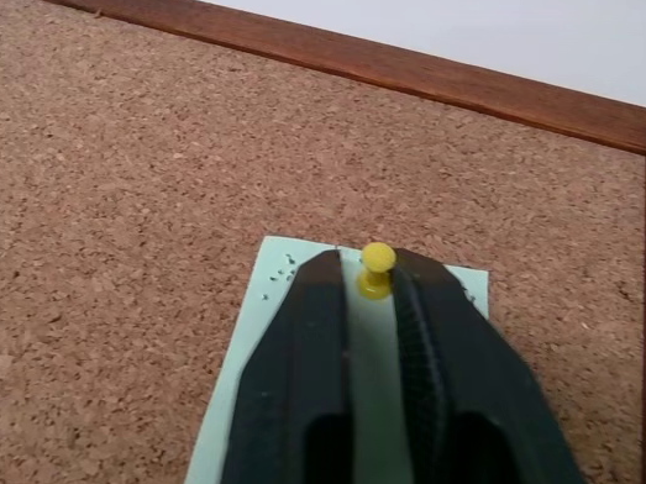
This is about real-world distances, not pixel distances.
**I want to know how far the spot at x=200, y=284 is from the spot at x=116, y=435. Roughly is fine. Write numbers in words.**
three centimetres

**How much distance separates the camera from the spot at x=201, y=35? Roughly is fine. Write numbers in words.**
sixteen centimetres

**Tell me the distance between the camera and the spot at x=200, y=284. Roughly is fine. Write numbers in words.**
eleven centimetres

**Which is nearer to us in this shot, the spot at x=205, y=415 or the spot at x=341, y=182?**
the spot at x=205, y=415

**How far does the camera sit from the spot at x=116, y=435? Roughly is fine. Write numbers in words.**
nine centimetres

